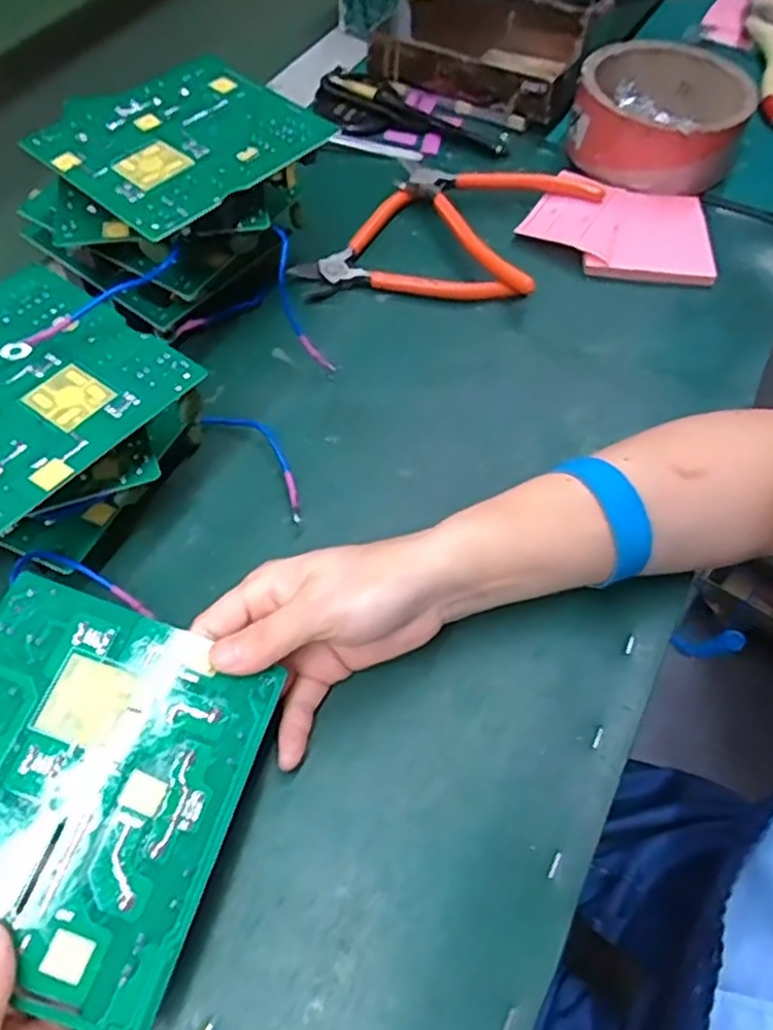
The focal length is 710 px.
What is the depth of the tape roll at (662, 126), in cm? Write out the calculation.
Edge pixels: (572, 109), (756, 109)
Actual span ≈ 13.8 cm
Span in pixels = 756 - 572 = 184 px
Distance from the camera = focal length × actual span / span in pixels = 710 × 13.8 / 184 = 53.2 cm
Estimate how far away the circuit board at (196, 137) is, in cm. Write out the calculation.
Edge pixels: (21, 145), (334, 129)
Actual span ≈ 17.2 cm
Span in pixels = √((334 - 21)² + (145 - 129)²) = 313 px
Distance from the camera = focal length × actual span / span in pixels = 710 × 17.2 / 313 = 39.0 cm
